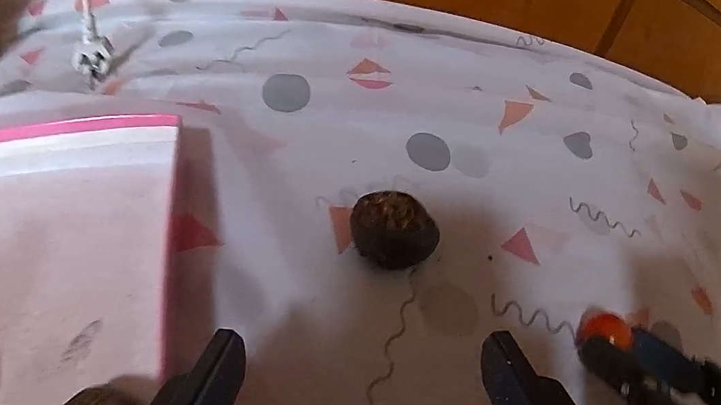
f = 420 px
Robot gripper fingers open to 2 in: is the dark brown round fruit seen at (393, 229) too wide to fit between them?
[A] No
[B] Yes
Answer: [A] No
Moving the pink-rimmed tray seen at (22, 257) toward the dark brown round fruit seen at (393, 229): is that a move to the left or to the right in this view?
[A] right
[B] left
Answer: [A] right
